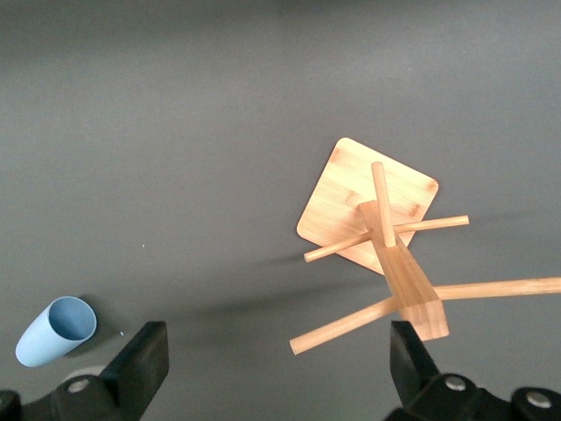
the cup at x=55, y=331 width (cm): 7.2
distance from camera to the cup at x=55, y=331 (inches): 21.8
